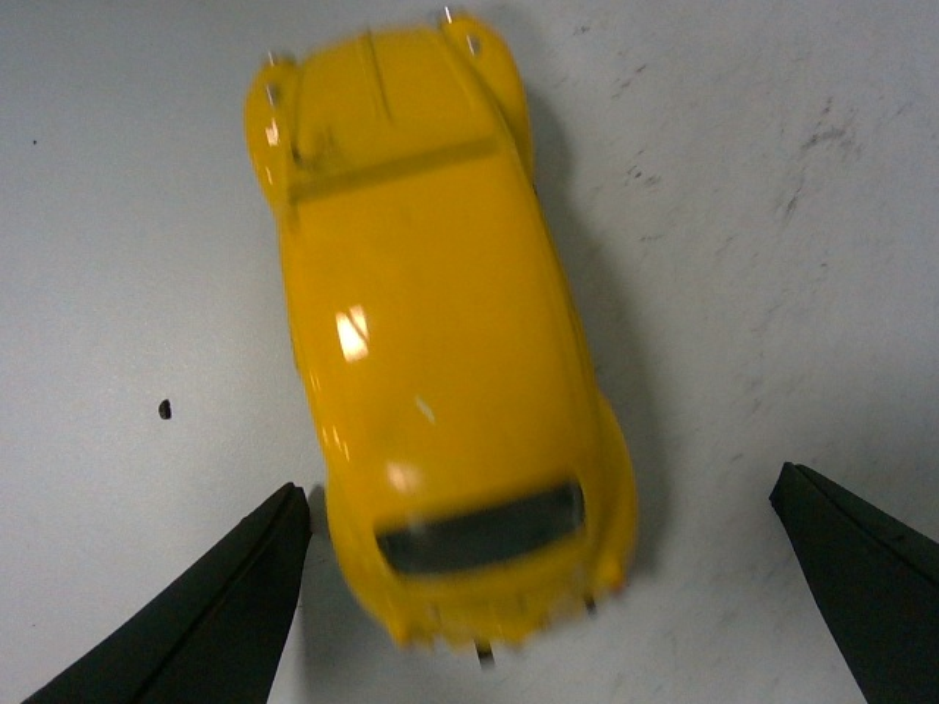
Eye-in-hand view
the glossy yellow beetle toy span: 9.5 centimeters.
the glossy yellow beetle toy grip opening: 4.0 centimeters.
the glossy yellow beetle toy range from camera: 7.5 centimeters.
